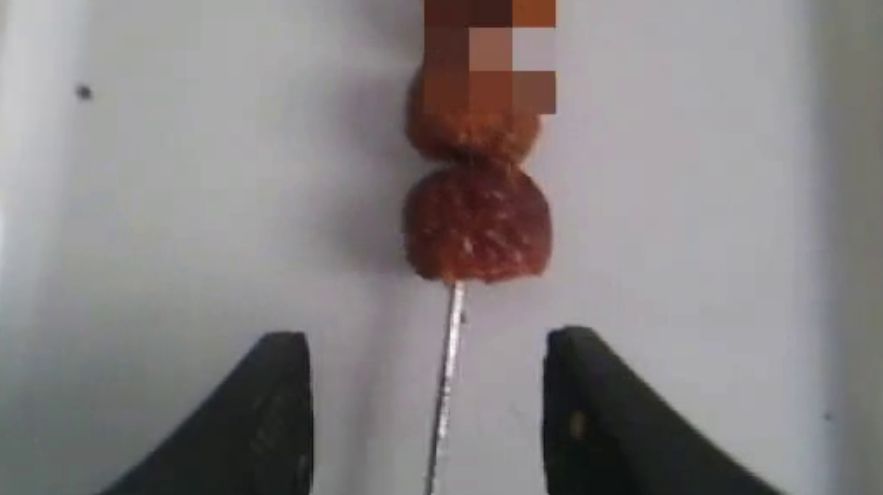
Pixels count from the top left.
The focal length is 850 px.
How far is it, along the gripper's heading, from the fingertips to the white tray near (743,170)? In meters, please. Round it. Roughly 0.05 meters.
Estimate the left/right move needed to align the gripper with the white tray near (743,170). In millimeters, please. Right: 59 millimeters.
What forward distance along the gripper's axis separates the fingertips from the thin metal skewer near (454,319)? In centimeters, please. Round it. Roughly 4 centimeters.
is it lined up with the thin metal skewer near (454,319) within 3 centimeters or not Yes.
